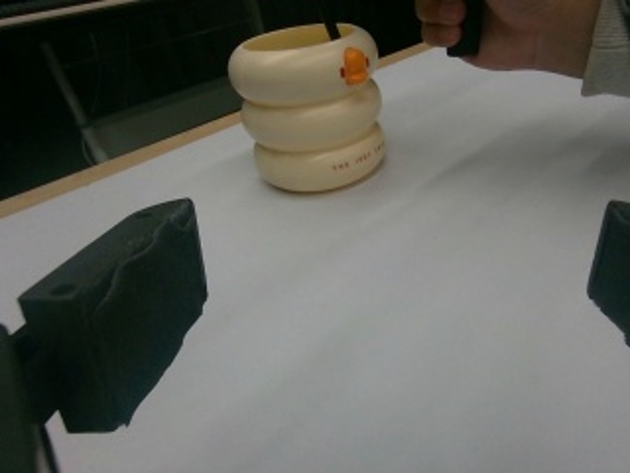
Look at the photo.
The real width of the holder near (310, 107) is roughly 96 millimeters.
